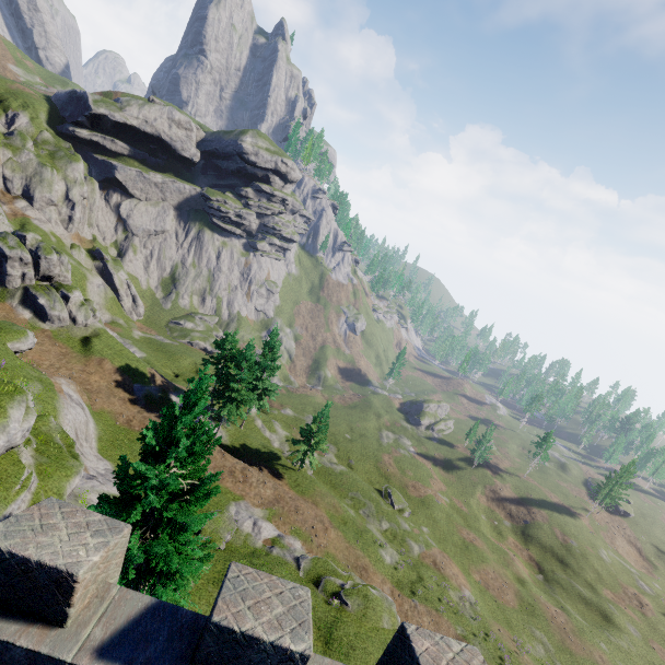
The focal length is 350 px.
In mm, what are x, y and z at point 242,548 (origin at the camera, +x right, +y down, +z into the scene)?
(-6912, 16488, 26819)

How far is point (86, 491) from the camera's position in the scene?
22.5 meters

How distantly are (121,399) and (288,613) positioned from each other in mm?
39693

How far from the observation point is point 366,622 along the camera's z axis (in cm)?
2421

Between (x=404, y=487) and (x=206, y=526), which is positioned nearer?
(x=206, y=526)

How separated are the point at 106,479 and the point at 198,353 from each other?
41.2 meters

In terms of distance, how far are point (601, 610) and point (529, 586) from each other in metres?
11.6

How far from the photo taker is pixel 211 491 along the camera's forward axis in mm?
14322

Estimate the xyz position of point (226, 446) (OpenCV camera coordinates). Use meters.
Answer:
(-12.90, 13.92, 42.73)

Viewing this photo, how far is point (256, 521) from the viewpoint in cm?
3098

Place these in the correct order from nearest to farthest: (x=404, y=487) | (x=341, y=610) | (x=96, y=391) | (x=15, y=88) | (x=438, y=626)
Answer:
1. (x=341, y=610)
2. (x=438, y=626)
3. (x=96, y=391)
4. (x=404, y=487)
5. (x=15, y=88)

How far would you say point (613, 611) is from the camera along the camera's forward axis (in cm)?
5005

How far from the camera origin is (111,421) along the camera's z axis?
1363 inches

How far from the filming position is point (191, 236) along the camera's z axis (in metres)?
77.1

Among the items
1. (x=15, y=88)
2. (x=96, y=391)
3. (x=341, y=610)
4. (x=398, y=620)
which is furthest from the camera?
(x=15, y=88)

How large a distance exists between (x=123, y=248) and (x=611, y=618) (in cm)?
9974

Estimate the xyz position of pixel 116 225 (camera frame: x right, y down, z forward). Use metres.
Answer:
(-42.75, -21.11, 68.88)

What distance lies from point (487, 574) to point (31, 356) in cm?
5980

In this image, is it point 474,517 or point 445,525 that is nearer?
point 445,525

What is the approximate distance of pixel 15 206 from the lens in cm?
5346

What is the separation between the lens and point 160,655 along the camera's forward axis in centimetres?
458

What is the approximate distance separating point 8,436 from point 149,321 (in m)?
56.2

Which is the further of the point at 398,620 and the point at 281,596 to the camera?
the point at 398,620
